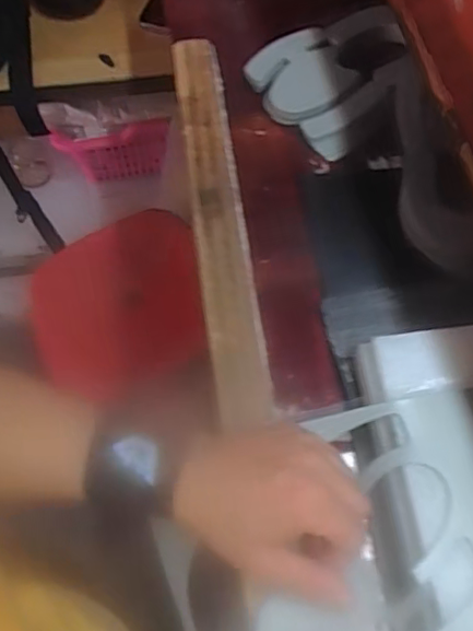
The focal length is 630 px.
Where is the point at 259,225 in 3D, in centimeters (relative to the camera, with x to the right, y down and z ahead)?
(1.8, -7.1, 49.8)

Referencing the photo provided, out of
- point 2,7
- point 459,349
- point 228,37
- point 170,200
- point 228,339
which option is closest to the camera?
point 459,349

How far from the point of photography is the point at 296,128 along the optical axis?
1.730 ft

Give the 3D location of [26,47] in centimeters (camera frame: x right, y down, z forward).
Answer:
(-31.7, -40.4, 93.5)

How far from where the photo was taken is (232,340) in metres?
0.436

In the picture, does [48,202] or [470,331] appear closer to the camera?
[470,331]

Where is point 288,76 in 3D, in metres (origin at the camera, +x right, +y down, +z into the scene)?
(0.046, -0.208, 0.535)

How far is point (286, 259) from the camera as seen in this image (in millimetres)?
471

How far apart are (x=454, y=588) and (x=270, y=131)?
0.366 metres

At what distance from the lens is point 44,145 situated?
1215 mm

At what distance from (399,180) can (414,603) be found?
1.009 feet

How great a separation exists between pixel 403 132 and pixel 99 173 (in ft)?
2.807

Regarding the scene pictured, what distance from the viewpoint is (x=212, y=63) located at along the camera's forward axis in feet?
1.748

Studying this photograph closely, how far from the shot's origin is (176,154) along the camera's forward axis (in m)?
1.166

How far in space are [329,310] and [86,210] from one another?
0.970 m

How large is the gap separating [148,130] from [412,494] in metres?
0.921

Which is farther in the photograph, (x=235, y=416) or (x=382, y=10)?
(x=382, y=10)

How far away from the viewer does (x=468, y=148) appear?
0.376m

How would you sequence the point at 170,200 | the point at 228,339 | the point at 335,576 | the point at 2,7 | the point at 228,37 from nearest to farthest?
the point at 335,576
the point at 228,339
the point at 228,37
the point at 2,7
the point at 170,200

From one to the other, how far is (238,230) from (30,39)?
0.663 meters

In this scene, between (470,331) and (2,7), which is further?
(2,7)

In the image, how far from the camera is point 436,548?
34.8 centimetres

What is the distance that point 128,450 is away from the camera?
34.3cm
